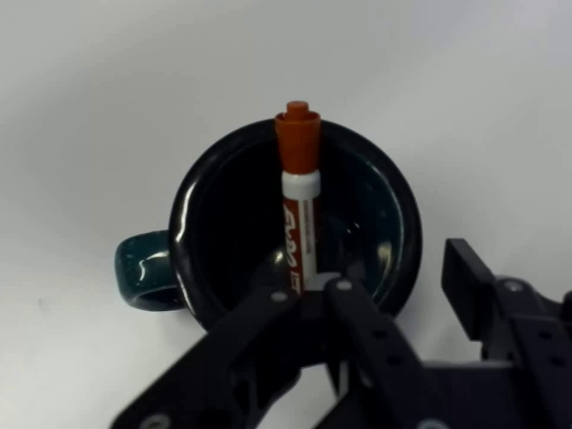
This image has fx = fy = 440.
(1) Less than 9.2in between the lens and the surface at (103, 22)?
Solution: no
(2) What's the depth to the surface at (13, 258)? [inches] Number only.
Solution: 10.5
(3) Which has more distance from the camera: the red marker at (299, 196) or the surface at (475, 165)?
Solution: surface at (475, 165)
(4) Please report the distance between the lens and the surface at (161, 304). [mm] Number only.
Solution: 211
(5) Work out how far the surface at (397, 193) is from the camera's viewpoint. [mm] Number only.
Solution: 181
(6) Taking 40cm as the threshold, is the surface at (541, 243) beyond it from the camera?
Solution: no
